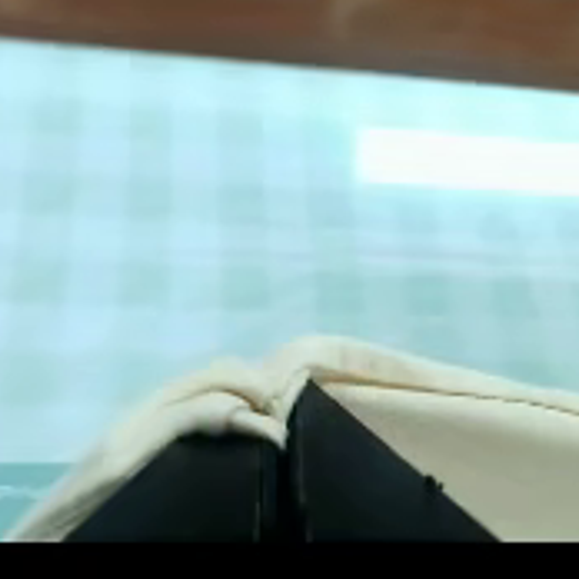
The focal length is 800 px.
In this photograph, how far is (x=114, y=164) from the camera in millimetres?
653

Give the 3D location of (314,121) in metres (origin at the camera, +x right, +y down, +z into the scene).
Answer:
(0.022, -0.151, 0.713)

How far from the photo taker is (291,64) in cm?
73.7

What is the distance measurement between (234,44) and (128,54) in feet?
0.320

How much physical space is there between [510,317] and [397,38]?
28.5cm

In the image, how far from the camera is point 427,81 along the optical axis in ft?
2.494

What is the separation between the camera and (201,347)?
1.973 feet

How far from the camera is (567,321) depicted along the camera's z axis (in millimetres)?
680

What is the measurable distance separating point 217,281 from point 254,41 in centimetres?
24.7

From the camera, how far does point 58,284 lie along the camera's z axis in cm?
59.9

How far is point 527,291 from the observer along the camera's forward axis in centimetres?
68.2

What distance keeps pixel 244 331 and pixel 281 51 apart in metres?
0.285

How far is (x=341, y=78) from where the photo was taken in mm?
740

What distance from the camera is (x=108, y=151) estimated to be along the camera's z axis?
0.658 meters

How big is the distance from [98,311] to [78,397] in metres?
0.069

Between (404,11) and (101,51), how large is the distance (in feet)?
0.896

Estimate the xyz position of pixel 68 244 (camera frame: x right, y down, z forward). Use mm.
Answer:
(-170, -35, 615)

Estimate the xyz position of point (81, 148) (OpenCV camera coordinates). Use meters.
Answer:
(-0.170, -0.116, 0.654)
